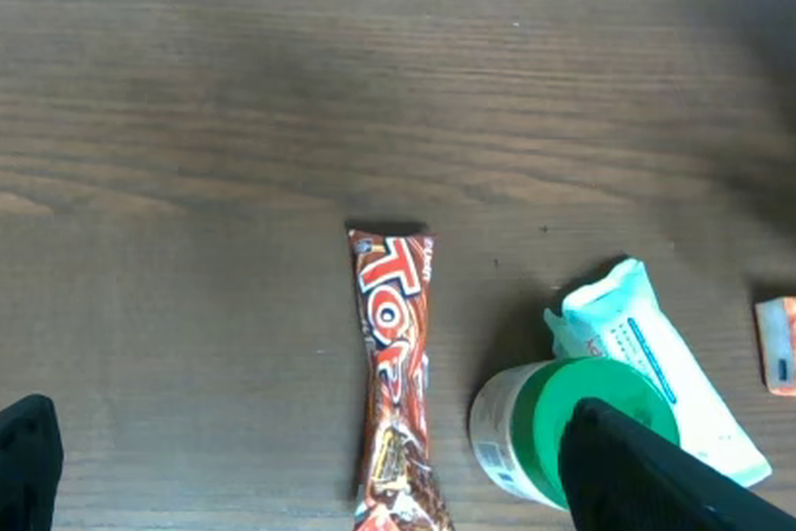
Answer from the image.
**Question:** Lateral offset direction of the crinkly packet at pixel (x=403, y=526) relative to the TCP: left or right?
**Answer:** Right

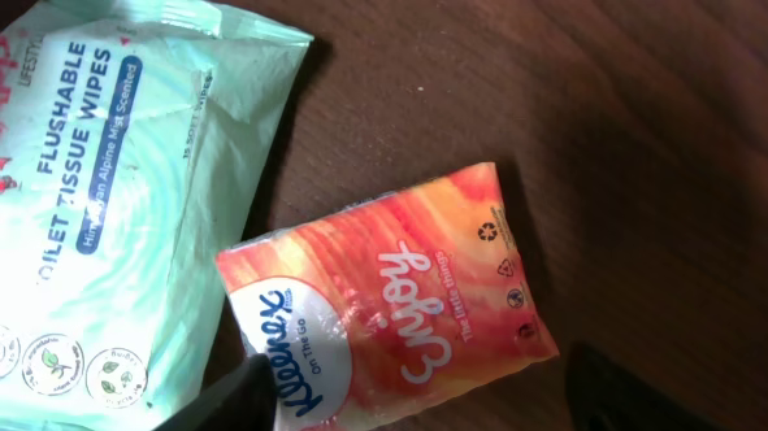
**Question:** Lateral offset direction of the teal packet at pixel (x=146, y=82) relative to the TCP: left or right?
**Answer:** Left

